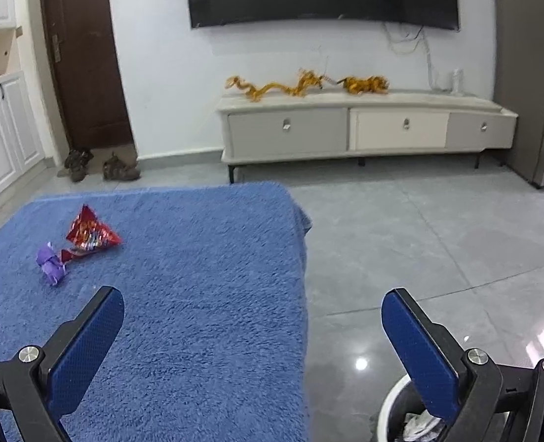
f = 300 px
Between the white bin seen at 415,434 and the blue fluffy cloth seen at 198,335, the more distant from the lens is the white bin.
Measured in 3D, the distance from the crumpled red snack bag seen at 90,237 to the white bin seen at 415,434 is 64 cm.
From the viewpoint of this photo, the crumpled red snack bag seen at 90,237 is 39 cm away.
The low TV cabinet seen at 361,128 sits 144 cm from the camera.
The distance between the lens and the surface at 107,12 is 171 cm.
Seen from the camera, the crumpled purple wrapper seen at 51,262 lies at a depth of 34 cm.
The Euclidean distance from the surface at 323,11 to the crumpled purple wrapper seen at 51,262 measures 160 cm.
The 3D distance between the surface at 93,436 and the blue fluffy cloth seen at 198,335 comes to 15 cm.
